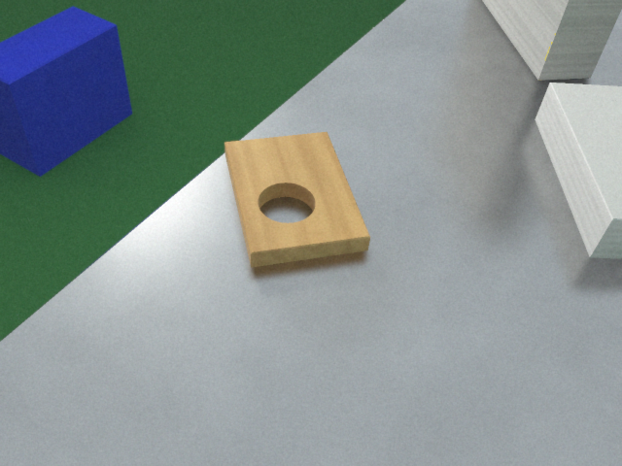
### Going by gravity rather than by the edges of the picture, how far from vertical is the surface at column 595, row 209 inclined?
About 0 degrees.

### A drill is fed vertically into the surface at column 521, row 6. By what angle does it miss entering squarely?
About 90 degrees.

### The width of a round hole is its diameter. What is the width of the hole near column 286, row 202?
About 2.4 cm.

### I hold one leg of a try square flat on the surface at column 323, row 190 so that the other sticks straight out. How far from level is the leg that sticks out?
About 90 degrees.

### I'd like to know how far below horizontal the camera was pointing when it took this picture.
About 47 degrees.

